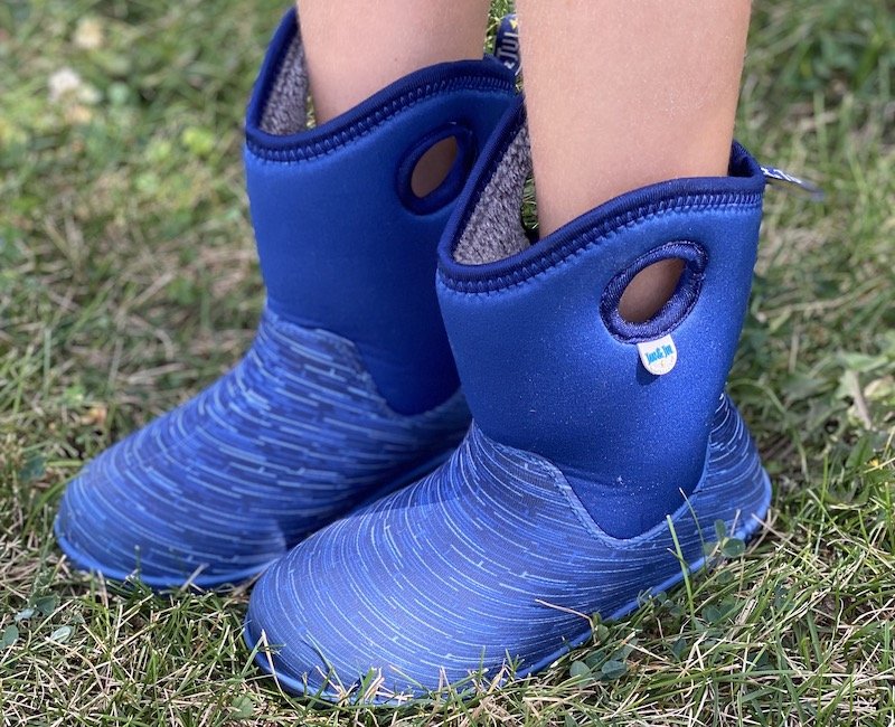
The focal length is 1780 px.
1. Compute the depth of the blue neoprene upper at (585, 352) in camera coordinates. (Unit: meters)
The depth is 0.565 m.
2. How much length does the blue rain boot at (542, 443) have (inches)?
Around 8.8 in long.
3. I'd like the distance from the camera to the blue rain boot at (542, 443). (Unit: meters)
Roughly 0.588 m.
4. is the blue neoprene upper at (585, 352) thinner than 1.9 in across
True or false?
false
